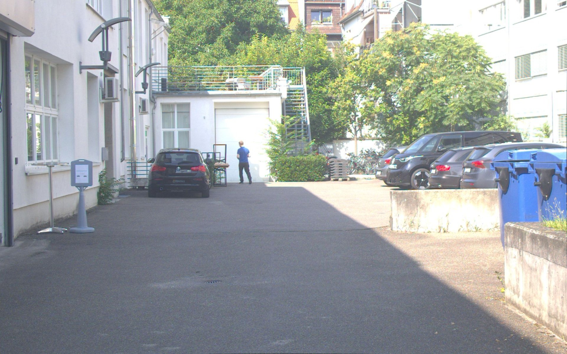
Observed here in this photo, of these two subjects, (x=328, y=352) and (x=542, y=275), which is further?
(x=542, y=275)

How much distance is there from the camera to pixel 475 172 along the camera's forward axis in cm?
2670

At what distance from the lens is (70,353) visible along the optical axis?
25.4 ft

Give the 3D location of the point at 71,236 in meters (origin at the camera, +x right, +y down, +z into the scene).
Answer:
(-3.42, 1.03, 16.47)

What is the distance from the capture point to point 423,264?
1262 centimetres

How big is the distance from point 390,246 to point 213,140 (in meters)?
30.6

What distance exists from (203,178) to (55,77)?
851 centimetres

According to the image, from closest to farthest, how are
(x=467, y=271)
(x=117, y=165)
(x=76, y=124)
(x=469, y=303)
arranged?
(x=469, y=303), (x=467, y=271), (x=76, y=124), (x=117, y=165)

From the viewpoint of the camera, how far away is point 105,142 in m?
24.6

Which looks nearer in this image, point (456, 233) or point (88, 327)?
point (88, 327)

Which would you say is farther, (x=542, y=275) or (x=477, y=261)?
(x=477, y=261)

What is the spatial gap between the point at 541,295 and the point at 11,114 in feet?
31.6

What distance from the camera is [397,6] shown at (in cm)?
7124

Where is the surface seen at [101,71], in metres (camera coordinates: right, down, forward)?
(-3.89, -2.19, 21.87)

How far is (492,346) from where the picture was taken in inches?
293

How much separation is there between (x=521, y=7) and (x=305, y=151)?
13081 mm

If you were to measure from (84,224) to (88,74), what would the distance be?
12.8 ft

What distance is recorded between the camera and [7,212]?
15.3 metres

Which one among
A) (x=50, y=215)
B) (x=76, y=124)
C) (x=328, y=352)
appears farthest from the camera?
(x=76, y=124)

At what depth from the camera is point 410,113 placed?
51701mm

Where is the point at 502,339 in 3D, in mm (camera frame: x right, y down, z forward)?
(1683, 1257, 7722)

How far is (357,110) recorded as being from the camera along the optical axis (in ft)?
167

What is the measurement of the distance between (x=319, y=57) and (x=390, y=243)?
41882 millimetres
